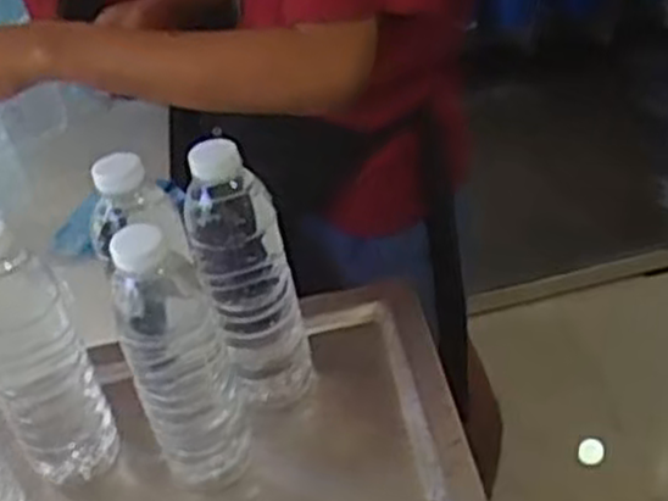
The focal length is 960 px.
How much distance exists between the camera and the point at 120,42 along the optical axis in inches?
30.89

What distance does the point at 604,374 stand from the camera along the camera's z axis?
1746mm

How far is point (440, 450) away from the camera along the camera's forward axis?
0.660m

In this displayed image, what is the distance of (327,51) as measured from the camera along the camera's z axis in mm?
735

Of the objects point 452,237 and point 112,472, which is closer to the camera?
point 112,472

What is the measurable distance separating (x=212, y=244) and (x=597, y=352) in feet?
4.292

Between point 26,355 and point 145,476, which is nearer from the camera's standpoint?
point 26,355

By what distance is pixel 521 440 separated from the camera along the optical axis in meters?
1.740

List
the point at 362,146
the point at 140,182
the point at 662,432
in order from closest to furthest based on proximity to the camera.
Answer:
the point at 140,182
the point at 362,146
the point at 662,432

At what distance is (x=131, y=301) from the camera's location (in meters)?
0.581

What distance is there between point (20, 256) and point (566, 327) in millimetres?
1437

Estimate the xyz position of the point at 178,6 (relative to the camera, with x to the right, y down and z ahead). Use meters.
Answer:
(-0.178, -0.281, 1.114)

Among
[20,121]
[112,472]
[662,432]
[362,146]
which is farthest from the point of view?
[662,432]

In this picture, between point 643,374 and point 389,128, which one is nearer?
point 389,128

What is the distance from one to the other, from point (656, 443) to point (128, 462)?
128.7 cm

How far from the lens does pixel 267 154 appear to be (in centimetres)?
95.0

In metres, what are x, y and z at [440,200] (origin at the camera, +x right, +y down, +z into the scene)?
(0.125, -0.058, 1.111)

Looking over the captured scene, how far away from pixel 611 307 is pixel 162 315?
1515 mm

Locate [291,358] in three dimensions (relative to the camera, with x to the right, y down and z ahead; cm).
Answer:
(-3.1, 8.1, 73.3)

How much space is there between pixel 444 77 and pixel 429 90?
0.077 ft

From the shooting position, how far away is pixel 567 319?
1907mm

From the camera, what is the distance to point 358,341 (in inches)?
29.89

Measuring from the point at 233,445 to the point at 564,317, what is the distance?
1.341 meters
